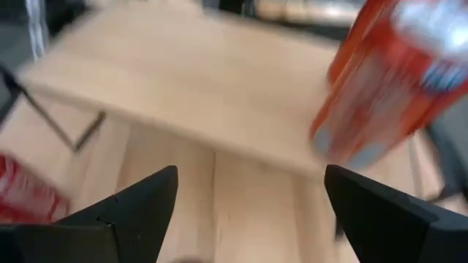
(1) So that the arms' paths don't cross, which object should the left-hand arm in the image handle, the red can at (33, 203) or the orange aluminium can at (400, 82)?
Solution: The red can.
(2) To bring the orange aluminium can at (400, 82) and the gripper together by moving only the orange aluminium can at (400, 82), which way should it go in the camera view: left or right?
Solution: Left.
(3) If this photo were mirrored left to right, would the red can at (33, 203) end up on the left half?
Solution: No.
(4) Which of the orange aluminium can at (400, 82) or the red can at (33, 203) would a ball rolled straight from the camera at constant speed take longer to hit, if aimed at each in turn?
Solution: The red can.
